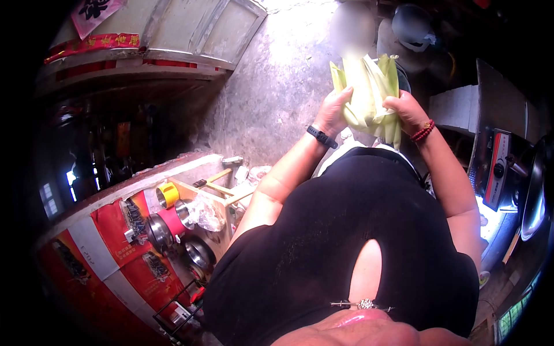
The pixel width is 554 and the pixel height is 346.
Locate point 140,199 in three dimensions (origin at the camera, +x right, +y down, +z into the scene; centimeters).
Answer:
(-104.2, 17.0, 93.0)

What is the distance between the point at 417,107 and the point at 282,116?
1169mm

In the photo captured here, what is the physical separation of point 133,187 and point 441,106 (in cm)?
199.3

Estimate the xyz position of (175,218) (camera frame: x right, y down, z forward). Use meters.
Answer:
(-0.764, 0.296, 1.007)

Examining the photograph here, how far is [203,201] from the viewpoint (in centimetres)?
91.8

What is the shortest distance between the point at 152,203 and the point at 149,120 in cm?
181.0

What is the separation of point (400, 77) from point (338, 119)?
2.292 feet

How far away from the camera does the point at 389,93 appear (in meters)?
0.280

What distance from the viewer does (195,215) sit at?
2.926ft

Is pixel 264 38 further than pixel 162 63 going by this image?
Yes

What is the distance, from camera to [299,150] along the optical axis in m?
0.361

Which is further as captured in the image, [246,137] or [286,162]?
[246,137]

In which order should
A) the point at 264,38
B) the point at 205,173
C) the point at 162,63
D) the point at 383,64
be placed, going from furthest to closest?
the point at 205,173
the point at 264,38
the point at 162,63
the point at 383,64

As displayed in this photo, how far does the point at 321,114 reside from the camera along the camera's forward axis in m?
0.347

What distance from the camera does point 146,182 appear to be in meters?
0.997

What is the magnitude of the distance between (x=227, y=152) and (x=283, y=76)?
2.970ft

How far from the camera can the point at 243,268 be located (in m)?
0.184

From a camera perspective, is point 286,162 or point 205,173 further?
point 205,173

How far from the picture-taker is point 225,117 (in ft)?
5.161

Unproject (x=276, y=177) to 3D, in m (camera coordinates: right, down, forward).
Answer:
(-0.022, 0.004, 0.358)

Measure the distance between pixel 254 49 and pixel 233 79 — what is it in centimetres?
33.6

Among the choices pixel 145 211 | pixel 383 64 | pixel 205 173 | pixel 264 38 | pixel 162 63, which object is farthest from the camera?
pixel 205 173

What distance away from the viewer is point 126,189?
851 mm
